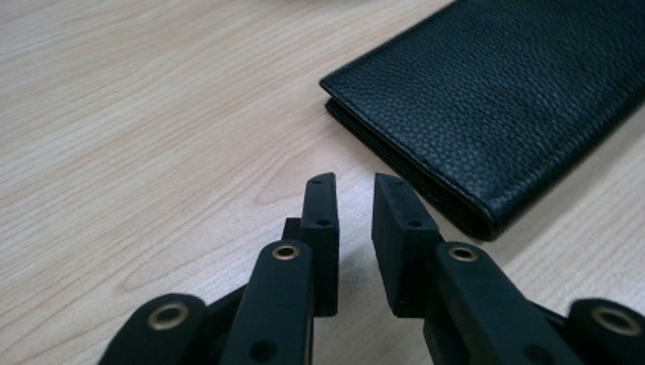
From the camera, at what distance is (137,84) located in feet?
0.618

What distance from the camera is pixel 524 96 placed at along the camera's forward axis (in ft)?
0.436

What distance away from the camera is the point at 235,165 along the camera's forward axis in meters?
0.148

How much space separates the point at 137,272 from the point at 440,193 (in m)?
0.118

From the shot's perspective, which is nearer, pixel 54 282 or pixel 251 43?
pixel 54 282

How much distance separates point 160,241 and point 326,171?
72 millimetres

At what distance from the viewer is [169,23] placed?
0.728 ft

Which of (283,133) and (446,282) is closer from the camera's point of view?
(446,282)

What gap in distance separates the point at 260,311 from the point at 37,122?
0.200 metres

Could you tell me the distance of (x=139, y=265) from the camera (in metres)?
0.126

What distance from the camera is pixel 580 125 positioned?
4.79 inches

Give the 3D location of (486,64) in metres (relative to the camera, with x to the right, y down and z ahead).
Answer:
(0.072, -0.053, 0.146)

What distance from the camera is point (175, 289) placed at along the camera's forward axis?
0.119 meters

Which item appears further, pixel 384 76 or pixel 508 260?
pixel 384 76

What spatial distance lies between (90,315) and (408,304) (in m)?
0.112

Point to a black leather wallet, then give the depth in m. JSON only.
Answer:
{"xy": [517, 99], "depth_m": 0.132}

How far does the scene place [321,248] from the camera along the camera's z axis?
7.3 centimetres

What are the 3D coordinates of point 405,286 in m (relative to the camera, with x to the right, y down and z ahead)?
(0.019, 0.024, 0.076)
